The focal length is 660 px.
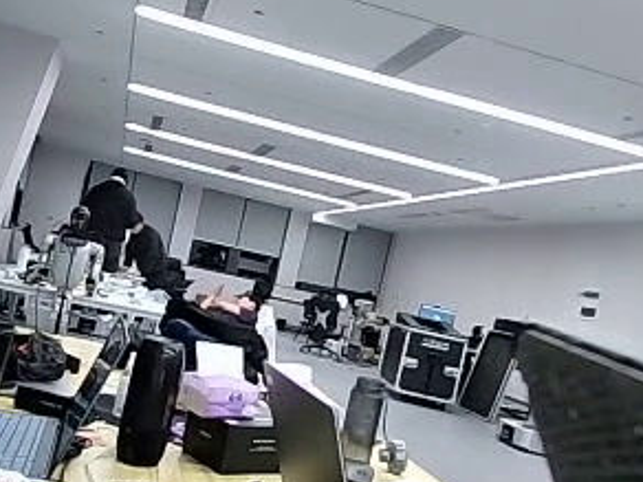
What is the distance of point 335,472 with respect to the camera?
2.519 ft

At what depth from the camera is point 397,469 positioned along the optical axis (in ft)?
4.697

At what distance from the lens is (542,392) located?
8.9 centimetres

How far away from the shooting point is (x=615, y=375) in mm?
75

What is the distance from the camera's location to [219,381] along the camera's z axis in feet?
3.945

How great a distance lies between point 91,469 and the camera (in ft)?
3.278

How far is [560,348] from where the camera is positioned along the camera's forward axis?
8.6cm

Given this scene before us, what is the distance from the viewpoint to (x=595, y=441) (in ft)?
0.252
